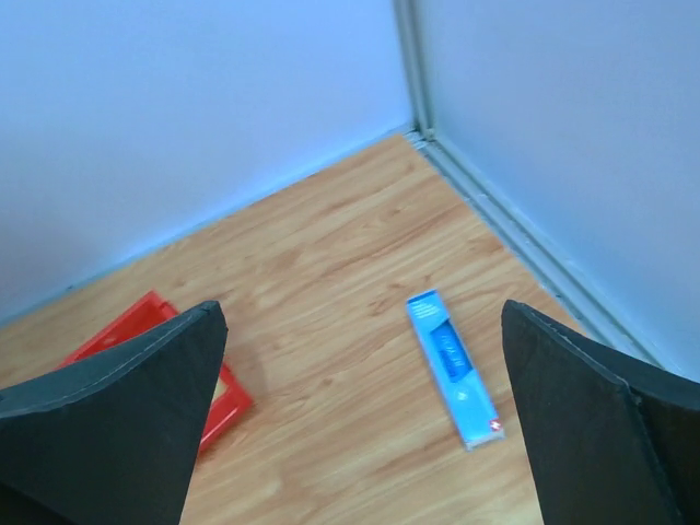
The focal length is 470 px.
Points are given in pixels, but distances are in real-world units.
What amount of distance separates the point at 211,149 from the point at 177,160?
0.049 m

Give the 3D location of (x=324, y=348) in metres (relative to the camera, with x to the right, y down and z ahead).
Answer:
(-0.029, 0.099, 0.541)

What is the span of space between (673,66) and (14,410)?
39.8cm

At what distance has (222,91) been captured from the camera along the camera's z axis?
63.0 cm

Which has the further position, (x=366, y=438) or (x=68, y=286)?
(x=68, y=286)

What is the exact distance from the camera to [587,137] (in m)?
0.430

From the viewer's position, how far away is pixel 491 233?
22.90 inches

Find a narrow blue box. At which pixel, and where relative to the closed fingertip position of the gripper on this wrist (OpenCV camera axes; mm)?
[454,366], offset (104, 85, 307)

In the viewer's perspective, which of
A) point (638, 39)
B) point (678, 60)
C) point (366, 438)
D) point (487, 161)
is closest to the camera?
point (678, 60)

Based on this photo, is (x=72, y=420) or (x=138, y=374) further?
(x=138, y=374)

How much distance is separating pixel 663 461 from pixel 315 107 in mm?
690

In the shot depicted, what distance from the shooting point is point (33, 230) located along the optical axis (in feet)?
2.151

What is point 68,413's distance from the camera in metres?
0.074

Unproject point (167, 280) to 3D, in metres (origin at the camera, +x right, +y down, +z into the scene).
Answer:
(-0.259, 0.026, 0.675)

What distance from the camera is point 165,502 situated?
108 millimetres

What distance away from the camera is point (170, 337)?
11.2cm

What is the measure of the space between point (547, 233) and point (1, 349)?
0.766 m

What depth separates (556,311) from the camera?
496mm
